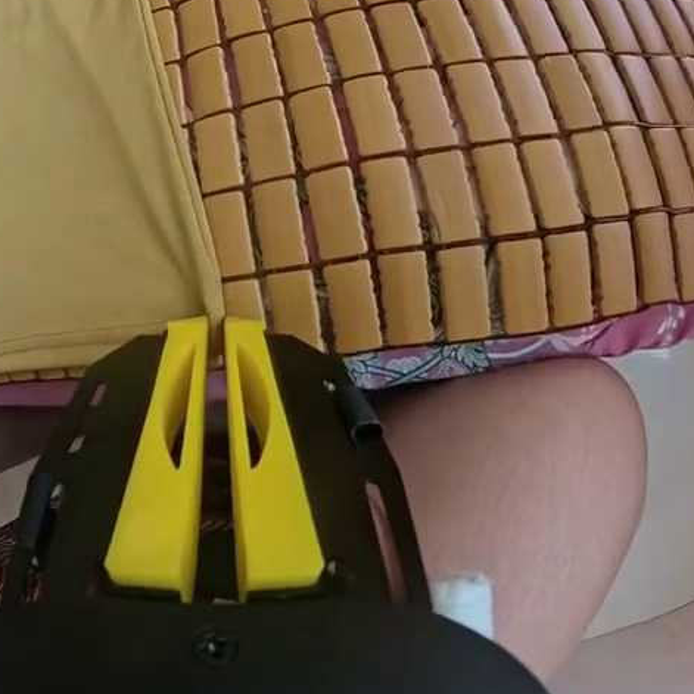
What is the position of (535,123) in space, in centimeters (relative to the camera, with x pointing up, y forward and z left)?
(8.9, 15.4, -8.4)

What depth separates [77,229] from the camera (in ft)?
0.548

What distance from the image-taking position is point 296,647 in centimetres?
4.6

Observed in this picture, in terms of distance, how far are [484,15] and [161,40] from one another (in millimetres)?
156

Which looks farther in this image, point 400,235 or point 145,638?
point 400,235

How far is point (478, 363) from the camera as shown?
194 millimetres

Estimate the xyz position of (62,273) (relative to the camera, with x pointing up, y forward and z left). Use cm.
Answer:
(3.7, 17.0, 14.0)

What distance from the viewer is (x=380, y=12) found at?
152 mm

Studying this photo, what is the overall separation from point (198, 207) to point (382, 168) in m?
0.079

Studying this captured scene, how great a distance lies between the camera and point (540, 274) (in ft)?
0.526

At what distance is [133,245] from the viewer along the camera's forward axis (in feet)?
0.547

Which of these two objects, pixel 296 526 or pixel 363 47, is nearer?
pixel 296 526

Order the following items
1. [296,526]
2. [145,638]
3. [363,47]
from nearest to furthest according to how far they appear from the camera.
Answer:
[145,638] → [296,526] → [363,47]

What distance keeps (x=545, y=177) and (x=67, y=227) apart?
0.222 meters

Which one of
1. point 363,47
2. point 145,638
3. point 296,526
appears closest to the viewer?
point 145,638

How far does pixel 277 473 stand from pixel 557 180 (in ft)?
0.516

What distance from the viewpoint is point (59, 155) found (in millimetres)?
163

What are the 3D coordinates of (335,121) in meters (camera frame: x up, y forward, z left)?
(0.092, 0.157, 0.001)

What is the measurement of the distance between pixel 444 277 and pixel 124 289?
0.140 meters

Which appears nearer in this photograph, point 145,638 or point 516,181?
point 145,638

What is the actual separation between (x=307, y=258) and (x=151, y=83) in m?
0.118

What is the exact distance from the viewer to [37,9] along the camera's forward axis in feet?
0.511

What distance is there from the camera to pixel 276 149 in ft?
0.524
